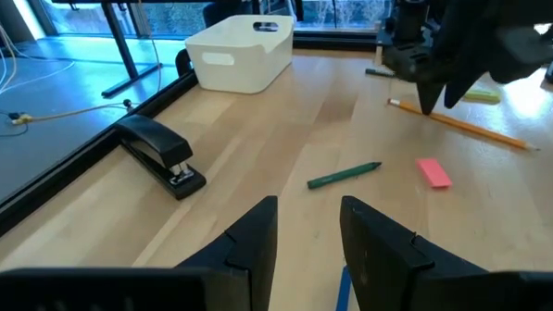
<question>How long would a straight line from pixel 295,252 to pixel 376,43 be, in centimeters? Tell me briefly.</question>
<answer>52.1 centimeters or so.</answer>
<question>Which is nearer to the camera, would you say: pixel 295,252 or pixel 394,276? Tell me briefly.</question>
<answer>The nearer one is pixel 394,276.</answer>
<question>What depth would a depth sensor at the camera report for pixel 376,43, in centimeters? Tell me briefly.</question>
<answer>About 61.9 centimeters from the camera.</answer>
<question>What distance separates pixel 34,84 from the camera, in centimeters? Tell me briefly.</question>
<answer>300.7 centimeters or so.</answer>
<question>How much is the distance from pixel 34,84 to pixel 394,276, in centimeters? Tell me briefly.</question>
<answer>It's about 387.3 centimeters.</answer>
